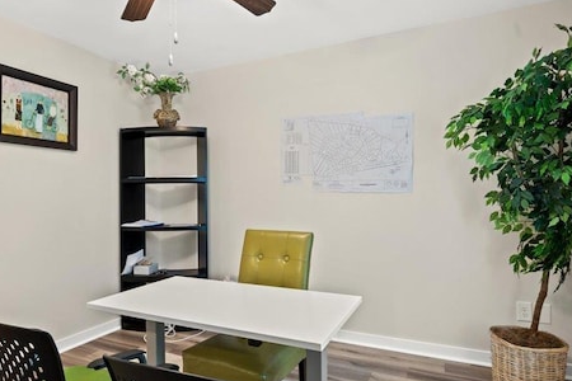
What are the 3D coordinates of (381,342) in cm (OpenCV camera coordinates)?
(72, 116, 306)

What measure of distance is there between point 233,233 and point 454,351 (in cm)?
196

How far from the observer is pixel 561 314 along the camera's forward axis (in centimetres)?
262

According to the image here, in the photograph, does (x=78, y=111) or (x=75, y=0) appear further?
(x=78, y=111)

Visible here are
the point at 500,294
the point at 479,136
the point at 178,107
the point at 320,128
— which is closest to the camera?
the point at 479,136

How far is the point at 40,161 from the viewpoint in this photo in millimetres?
2803

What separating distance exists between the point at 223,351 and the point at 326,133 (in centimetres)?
195

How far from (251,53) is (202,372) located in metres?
2.55

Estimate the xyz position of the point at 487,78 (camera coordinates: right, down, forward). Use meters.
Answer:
(1.34, -0.75, 2.82)

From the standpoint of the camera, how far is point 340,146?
3.21 meters

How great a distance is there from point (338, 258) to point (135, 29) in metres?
2.29

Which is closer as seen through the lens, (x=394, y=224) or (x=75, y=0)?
(x=75, y=0)

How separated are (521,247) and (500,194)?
0.51 metres

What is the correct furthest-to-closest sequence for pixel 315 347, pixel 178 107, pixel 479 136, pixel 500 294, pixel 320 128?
1. pixel 178 107
2. pixel 320 128
3. pixel 500 294
4. pixel 479 136
5. pixel 315 347

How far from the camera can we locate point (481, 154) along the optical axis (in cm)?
223

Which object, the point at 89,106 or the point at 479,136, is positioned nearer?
the point at 479,136

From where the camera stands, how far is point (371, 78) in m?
3.13

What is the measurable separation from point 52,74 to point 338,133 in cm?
221

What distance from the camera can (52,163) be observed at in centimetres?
290

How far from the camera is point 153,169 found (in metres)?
3.86

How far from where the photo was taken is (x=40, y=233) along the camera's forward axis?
2.79 meters

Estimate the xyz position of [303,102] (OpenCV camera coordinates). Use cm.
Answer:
(13, -72, 334)

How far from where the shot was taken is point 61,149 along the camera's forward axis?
9.69 feet
